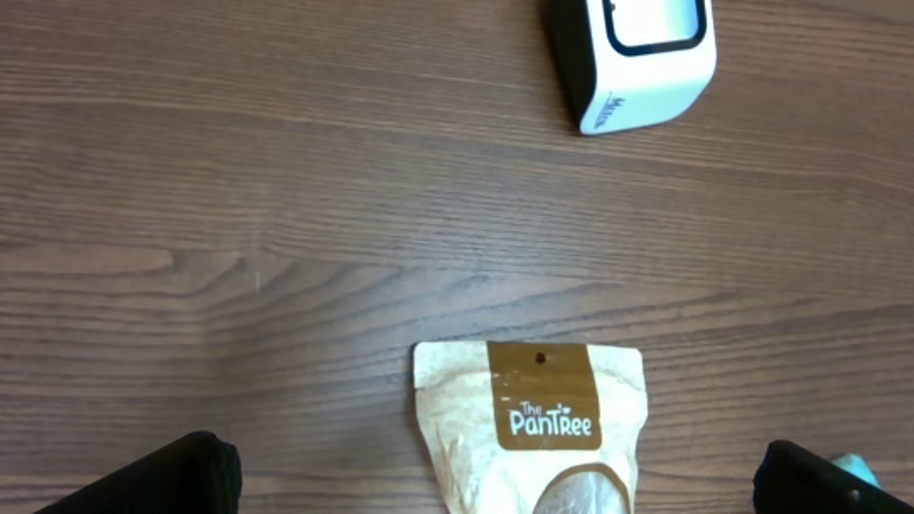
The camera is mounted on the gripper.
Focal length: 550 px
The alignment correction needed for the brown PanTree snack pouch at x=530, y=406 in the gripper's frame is 2.2 cm to the right and 13.6 cm down.
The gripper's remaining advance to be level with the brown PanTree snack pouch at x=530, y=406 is 17.8 cm.
